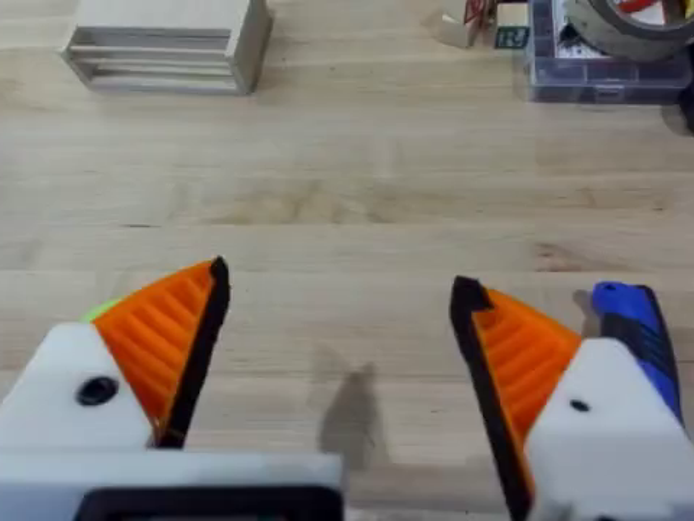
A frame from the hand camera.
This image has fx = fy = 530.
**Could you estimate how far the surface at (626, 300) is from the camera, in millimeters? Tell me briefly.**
Estimated at 384 mm.

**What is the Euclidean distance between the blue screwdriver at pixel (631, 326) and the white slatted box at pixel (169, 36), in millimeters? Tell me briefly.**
About 479 mm.

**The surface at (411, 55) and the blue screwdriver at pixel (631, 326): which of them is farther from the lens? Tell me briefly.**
Farther: the surface at (411, 55)

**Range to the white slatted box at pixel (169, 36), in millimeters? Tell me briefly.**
I'd say 514 mm.

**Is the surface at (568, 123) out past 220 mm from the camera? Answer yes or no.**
yes

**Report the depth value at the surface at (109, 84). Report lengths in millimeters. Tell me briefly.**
I'd estimate 545 mm.

